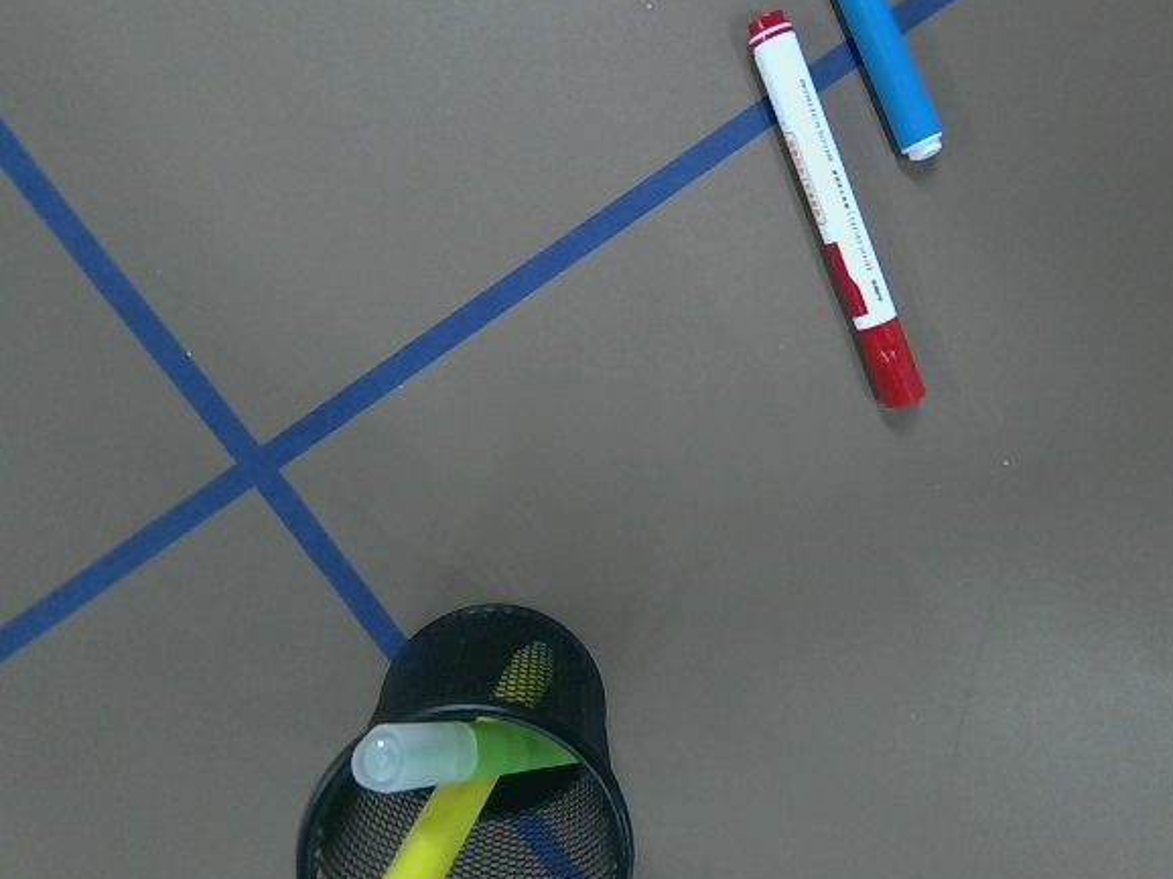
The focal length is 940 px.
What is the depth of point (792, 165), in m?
0.335
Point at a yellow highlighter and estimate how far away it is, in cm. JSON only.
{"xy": [421, 863], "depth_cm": 26.0}
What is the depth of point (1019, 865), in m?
0.369
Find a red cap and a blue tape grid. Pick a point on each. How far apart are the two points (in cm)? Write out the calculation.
Red cap: pixel (885, 350), depth: about 33.2 cm
Blue tape grid: pixel (258, 461), depth: about 32.8 cm
Gap in the image plane: about 22.4 cm
Depth gap = 33.2 - 32.8 = 0.4 cm
Straight-line distance = sqrt(gap in the image plane^2 + depth gap^2) = sqrt(22.4^2 + 0.4^2) = 22.4 cm
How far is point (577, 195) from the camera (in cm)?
32.8
